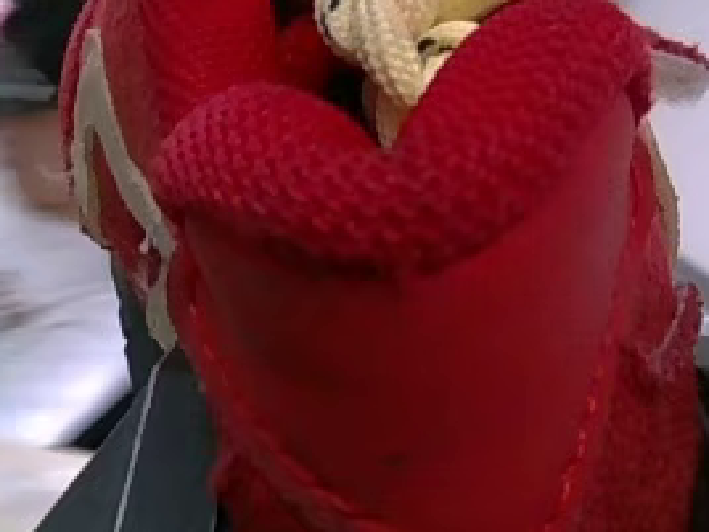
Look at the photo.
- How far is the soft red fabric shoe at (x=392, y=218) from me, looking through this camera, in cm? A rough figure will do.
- 6 centimetres
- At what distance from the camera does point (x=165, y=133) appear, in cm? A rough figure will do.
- 7 centimetres
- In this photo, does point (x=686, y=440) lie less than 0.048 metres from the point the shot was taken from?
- No
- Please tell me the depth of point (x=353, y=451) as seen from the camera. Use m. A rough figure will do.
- 0.06 metres
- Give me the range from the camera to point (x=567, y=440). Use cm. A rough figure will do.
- 6 centimetres
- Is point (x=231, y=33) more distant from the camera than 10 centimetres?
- No
